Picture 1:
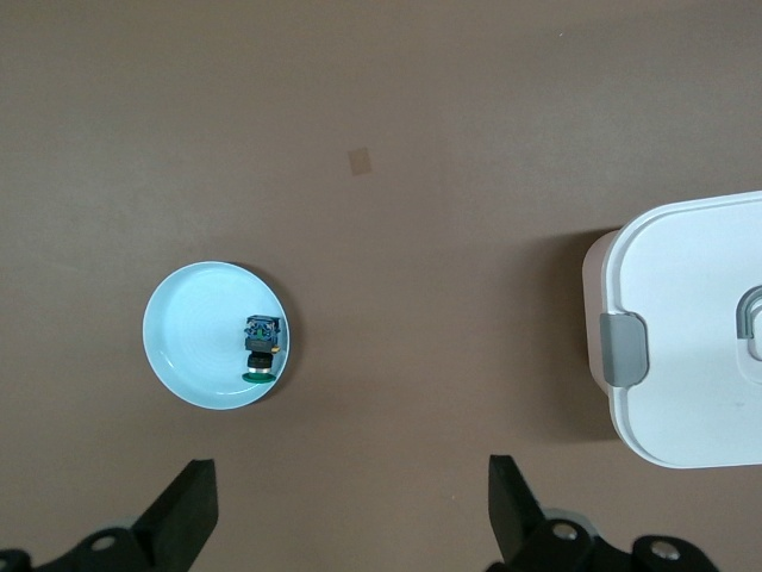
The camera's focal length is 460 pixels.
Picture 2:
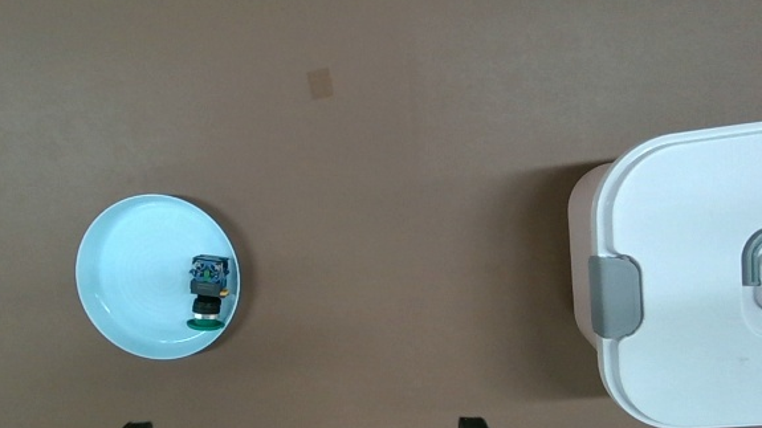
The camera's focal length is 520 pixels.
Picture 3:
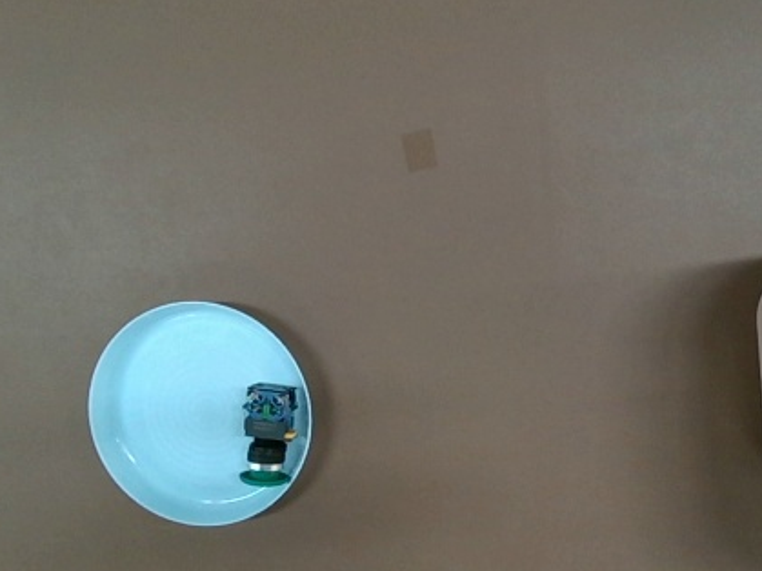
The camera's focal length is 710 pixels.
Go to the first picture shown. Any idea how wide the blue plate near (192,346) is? It's about 186 millimeters across.
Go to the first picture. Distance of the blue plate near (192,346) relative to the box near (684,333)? My estimate is 538 millimeters.
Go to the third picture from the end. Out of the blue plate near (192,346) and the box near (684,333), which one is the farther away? The blue plate sits farther back.
